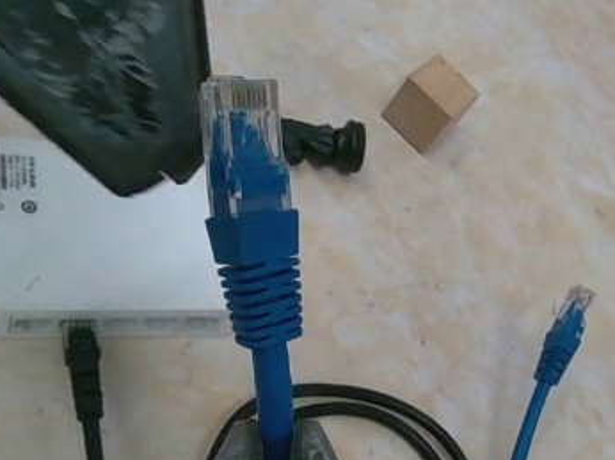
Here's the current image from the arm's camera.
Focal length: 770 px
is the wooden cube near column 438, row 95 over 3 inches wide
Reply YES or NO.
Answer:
NO.
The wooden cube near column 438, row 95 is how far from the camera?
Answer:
Maybe 0.368 metres.
